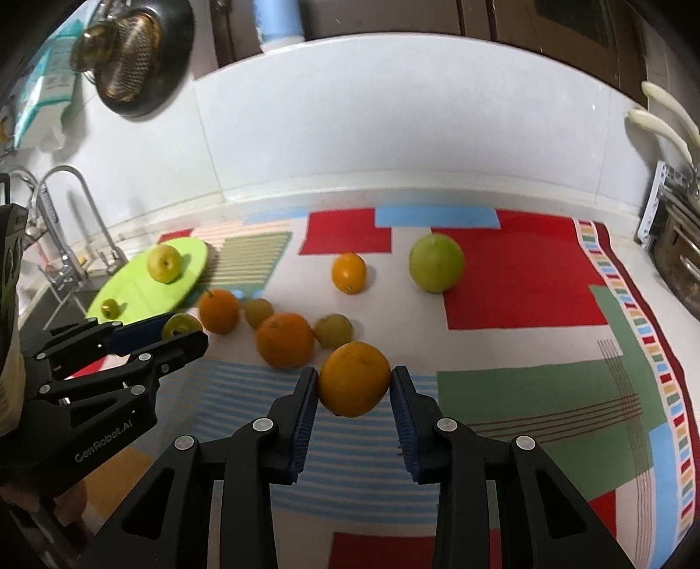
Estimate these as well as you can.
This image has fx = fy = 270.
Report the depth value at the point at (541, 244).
About 26.1 centimeters
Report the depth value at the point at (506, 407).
About 14.8 centimeters
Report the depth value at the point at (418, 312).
About 21.9 centimeters
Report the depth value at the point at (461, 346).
About 18.9 centimeters
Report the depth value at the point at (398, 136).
About 28.4 centimeters
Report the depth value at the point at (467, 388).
About 16.3 centimeters
